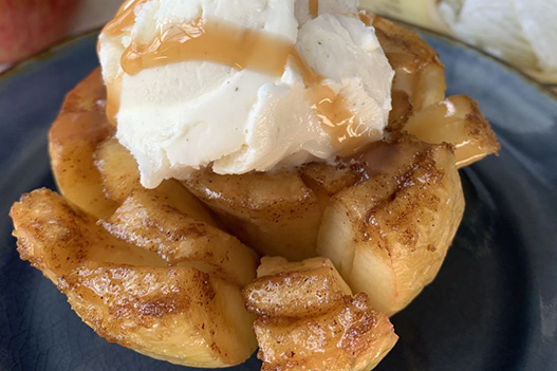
Q: Actual length of the apple slice @ (142,279), please. Measure in cm.
A: Based on the photo, the length of the apple slice @ (142,279) is estimated at 6.6 cm.
Q: how wide would u say the apple slice @ (142,279) is
Measure in cm.
A: The span of the apple slice @ (142,279) from edge to edge is 3.3 cm.
Q: Camera distance of the apple slice @ (142,279), in cm?
A: The camera's distance to the apple slice @ (142,279) comes out to 22.5 cm.
Q: what depth is the scoop of vanilla ice cream @ (246,97) at
Measure in cm.
A: The camera's distance to the scoop of vanilla ice cream @ (246,97) comes out to 23.5 cm.
